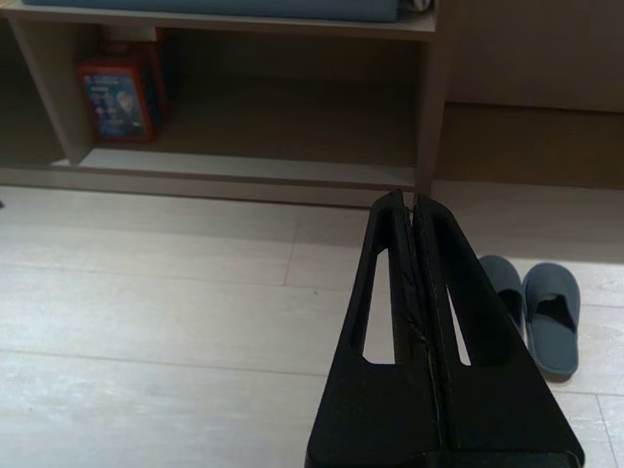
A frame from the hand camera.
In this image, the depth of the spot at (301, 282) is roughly 103.5 centimetres.
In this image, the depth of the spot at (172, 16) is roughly 96.3 centimetres.
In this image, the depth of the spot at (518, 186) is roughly 122.4 centimetres.
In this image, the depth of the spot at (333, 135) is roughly 128.3 centimetres.
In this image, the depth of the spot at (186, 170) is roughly 119.7 centimetres.
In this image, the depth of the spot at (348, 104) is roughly 139.1 centimetres.
